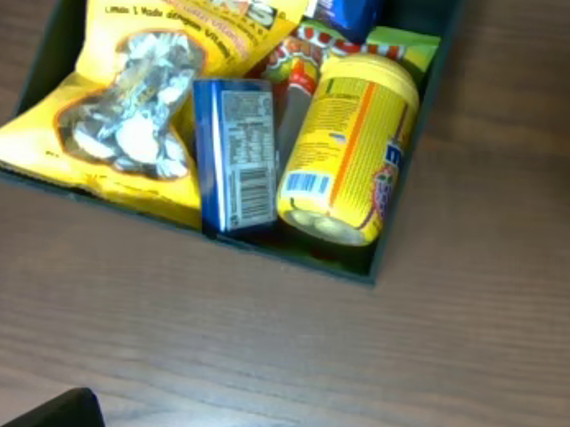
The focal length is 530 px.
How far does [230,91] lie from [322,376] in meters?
0.172

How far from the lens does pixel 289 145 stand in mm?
290

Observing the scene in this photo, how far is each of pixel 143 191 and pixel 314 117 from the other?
9.3 cm

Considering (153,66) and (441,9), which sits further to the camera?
(441,9)

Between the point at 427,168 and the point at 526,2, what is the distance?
0.134 m

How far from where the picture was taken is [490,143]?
329mm

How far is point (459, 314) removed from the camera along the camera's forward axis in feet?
1.022

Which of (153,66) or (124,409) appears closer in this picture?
(153,66)

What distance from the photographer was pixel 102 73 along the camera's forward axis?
28.9 centimetres

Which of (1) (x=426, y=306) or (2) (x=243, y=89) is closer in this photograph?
(2) (x=243, y=89)

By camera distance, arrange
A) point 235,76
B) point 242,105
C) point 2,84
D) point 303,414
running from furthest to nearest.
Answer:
point 2,84 → point 303,414 → point 235,76 → point 242,105

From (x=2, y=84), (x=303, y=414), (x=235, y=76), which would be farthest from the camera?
(x=2, y=84)

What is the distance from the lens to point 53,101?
280mm

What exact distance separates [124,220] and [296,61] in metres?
0.149

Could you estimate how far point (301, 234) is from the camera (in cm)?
28.6

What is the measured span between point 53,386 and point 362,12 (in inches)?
11.22

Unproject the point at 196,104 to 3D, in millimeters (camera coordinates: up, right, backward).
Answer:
(53, -42, -271)

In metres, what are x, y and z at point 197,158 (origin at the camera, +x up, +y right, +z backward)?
(0.027, -0.042, -0.274)

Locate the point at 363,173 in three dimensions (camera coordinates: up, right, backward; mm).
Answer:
(19, 38, -253)

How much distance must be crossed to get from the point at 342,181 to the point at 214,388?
157mm

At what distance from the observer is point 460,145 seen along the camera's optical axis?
0.332 metres

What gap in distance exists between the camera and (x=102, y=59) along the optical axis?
0.287 m

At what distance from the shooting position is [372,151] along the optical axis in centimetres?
25.8
